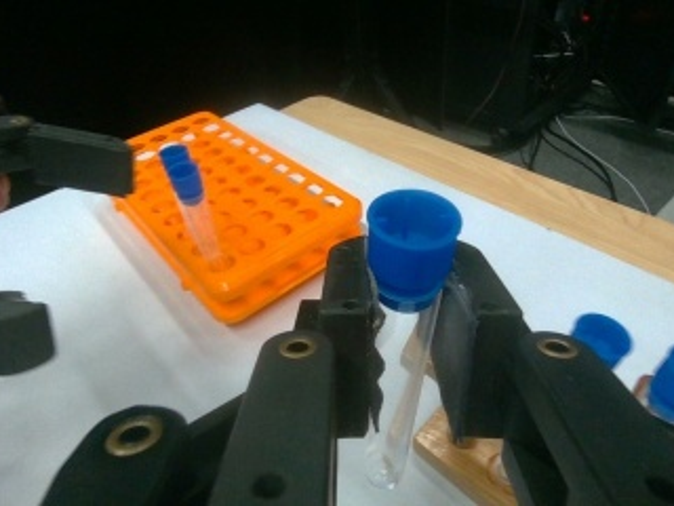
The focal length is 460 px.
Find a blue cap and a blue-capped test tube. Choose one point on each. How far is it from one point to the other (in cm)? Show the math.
Blue cap: pixel (413, 216), depth ≈ 7.5 cm
Blue-capped test tube: pixel (184, 173), depth ≈ 23.6 cm
Difference across the image ≈ 10.3 cm
Depth difference = 23.6 − 7.5 = 16.1 cm
Total distance = √(difference across the image² + depth difference²) = √(10.3² + 16.1²) = 19.1 cm
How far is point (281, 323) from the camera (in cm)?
31.1
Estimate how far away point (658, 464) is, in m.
0.045
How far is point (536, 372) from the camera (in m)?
0.062
